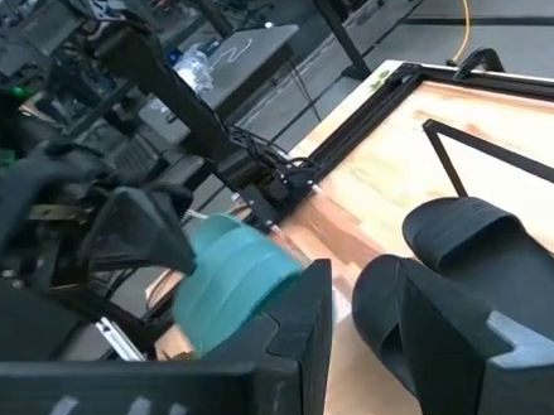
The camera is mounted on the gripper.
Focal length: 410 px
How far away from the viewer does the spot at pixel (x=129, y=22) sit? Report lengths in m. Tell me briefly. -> 0.56 metres or so.
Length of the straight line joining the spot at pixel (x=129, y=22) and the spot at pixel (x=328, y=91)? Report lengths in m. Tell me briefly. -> 2.85 metres or so.
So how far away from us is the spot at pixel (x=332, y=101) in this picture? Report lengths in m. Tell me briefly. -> That's 3.09 metres.
